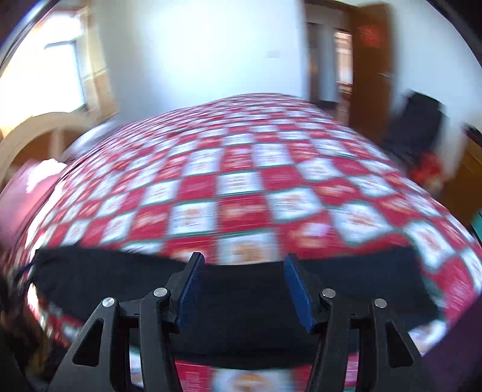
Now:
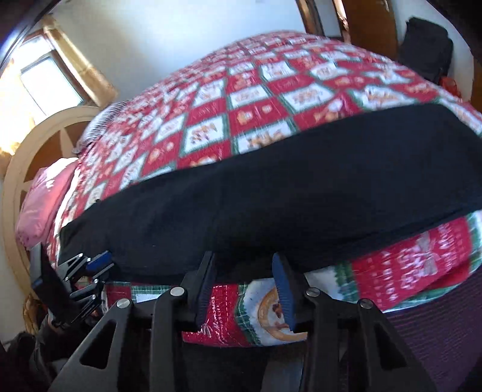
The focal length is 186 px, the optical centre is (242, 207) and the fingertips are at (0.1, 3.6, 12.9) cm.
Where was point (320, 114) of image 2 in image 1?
[301, 232]
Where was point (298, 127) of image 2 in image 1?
[279, 243]
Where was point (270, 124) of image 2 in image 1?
[254, 231]
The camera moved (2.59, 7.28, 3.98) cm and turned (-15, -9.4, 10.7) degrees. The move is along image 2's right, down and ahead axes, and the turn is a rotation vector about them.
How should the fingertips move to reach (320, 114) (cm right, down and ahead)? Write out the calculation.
Same point in image 1: (301, 232)
Lens distortion: too large to triangulate
Estimated depth ~ 20.8 cm
Right of the camera ~ 10.4 cm
Down from the camera ~ -12.4 cm
Offset = (right, down, depth) - fingertips = (10.4, -12.4, 20.8) - (0.1, 3.6, 12.9) = (10.3, -16.0, 7.9) cm
Would the fingertips close on that exact spot? no
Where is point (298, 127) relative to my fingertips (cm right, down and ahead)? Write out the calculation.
Same point in image 1: (279, 243)
Lens distortion: too large to triangulate
Estimated depth ~ 21.5 cm
Right of the camera ~ 7.2 cm
Down from the camera ~ -10.3 cm
Offset = (right, down, depth) - fingertips = (7.2, -10.3, 21.5) - (0.1, 3.6, 12.9) = (7.1, -13.9, 8.6) cm
Would the fingertips close on that exact spot? no
